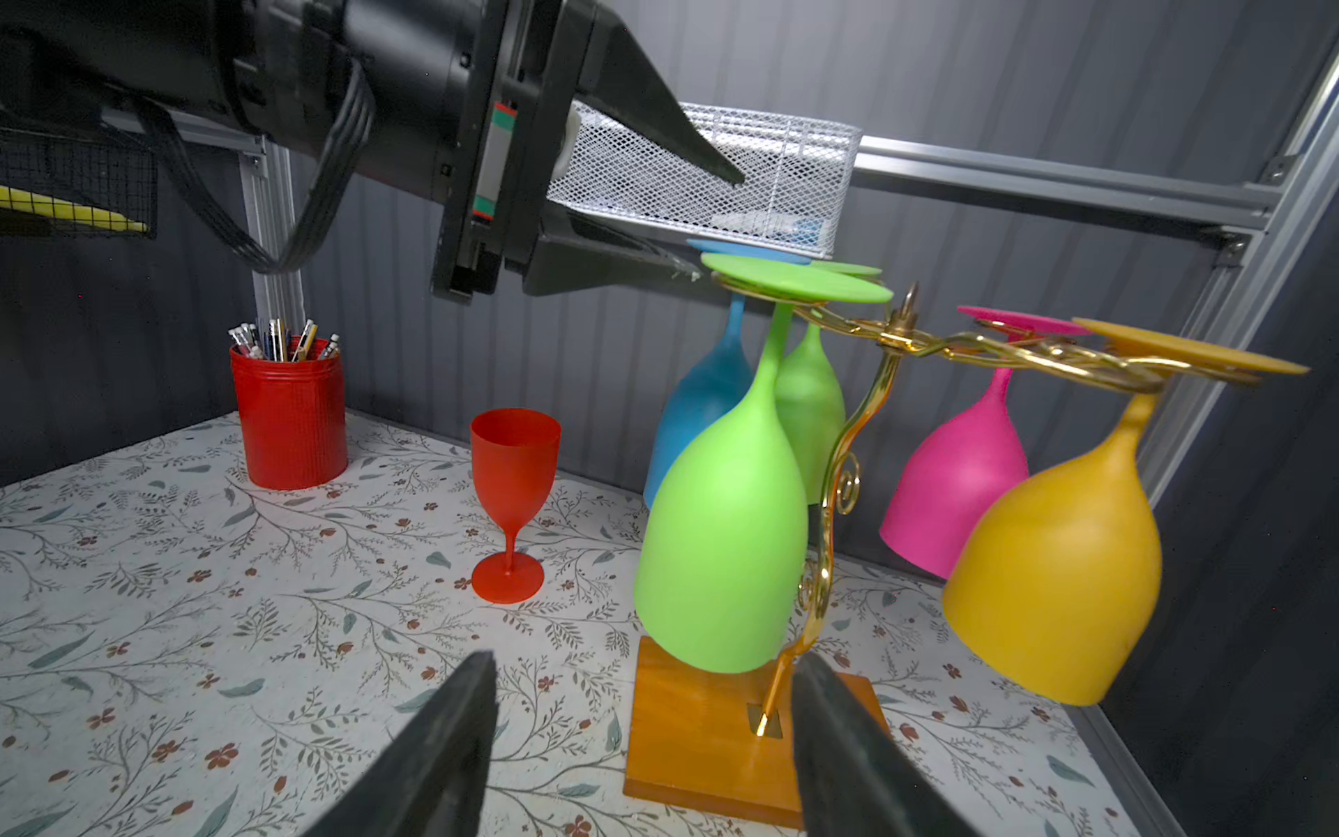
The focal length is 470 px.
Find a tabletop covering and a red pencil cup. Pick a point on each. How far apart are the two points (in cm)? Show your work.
Tabletop covering: pixel (234, 629), depth ~ 39.8 cm
Red pencil cup: pixel (290, 396), depth ~ 53.7 cm
Difference across the image ~ 19.7 cm
Depth difference = 53.7 - 39.8 = 13.9 cm
Distance = sqrt(difference across the image**2 + depth difference**2) = sqrt(19.7**2 + 13.9**2) = 24.1 cm
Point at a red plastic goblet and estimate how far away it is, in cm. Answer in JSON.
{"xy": [513, 466], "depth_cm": 41.3}
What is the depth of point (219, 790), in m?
0.298
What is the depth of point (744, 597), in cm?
22.0
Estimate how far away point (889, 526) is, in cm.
35.2
